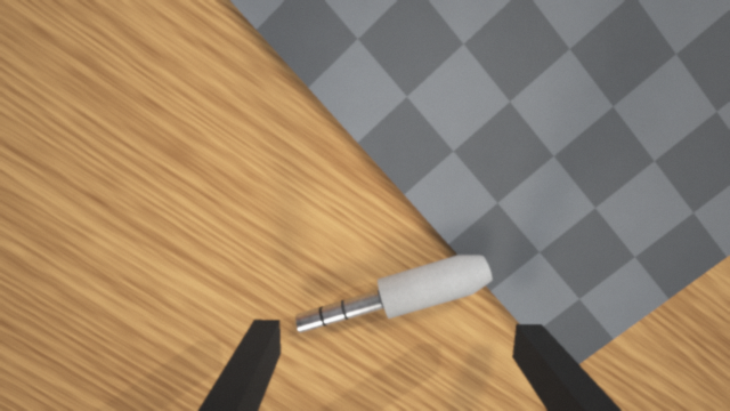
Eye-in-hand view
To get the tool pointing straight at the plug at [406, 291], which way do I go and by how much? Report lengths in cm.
Right 0.3 centimetres, up 1.3 centimetres.
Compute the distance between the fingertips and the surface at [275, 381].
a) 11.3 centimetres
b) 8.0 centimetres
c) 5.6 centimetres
c) 5.6 centimetres
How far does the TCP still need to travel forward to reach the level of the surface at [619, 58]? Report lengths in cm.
1.8 centimetres.
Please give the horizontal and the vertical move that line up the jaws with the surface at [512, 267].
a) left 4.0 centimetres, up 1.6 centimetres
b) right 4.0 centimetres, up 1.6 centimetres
b) right 4.0 centimetres, up 1.6 centimetres
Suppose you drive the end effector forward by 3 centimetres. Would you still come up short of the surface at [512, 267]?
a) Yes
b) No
b) No
